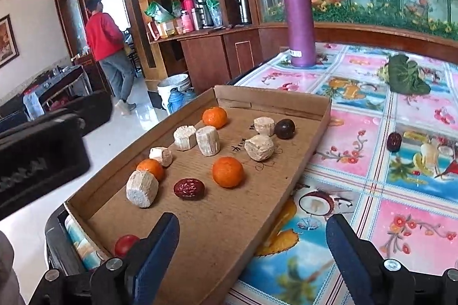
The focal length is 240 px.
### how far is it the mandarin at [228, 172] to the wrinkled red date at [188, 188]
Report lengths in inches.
1.7 inches.

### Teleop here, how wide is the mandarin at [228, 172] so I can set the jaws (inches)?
1.3 inches.

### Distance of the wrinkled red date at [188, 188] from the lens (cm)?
22.5 centimeters.

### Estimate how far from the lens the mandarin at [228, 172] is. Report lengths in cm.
22.7 centimeters.

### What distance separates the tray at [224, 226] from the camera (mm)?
204 millimeters.

